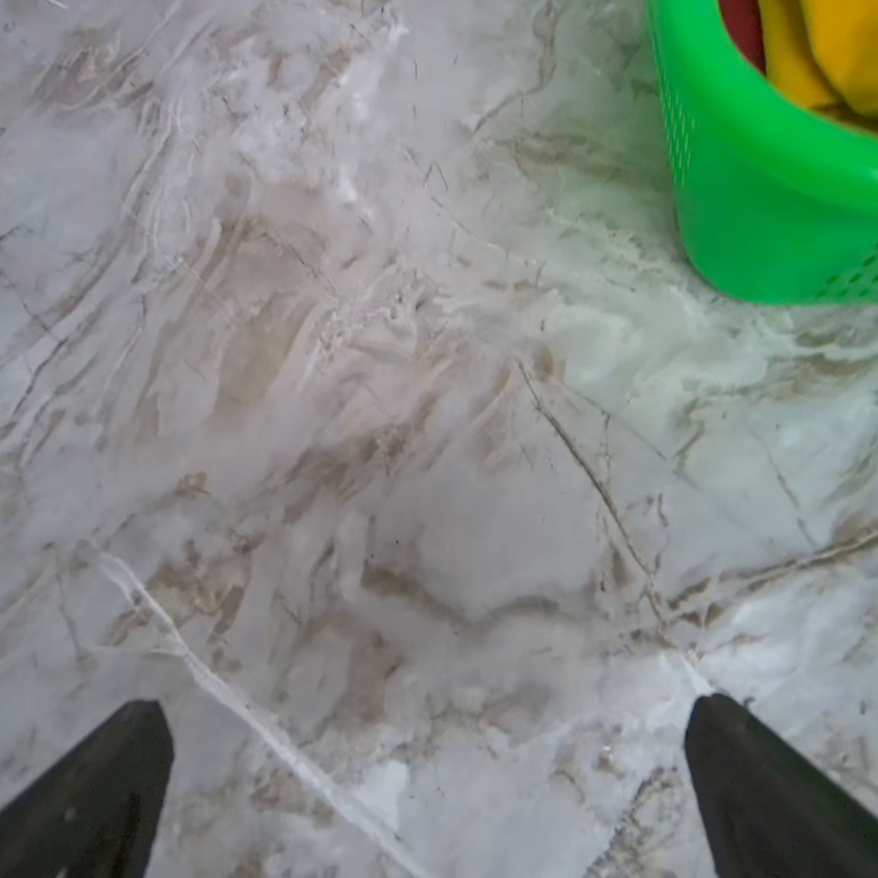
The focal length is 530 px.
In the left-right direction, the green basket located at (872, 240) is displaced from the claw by 12.8 cm right.
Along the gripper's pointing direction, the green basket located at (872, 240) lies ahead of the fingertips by 9.6 cm.
